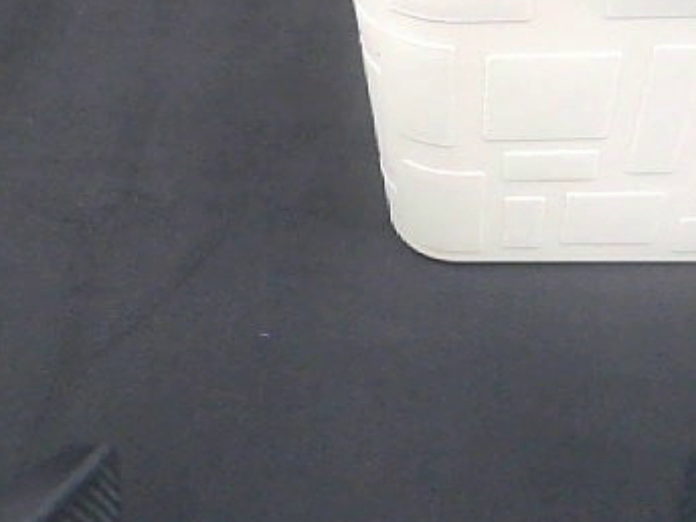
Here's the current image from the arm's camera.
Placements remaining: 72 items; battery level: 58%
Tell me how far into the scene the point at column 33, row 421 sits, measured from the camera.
441 millimeters
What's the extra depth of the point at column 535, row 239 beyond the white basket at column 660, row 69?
92 millimeters
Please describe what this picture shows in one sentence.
The picture shows part of a white object with rounded corners and raised rectangular panels resting on a dark surface, with a dark ridged piece at the lower left edge.
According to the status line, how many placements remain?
72 items
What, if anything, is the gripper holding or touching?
Nothing visible.
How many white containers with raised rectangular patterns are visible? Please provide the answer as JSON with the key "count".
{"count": 1}
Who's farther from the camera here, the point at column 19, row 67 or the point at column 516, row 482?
The point at column 19, row 67
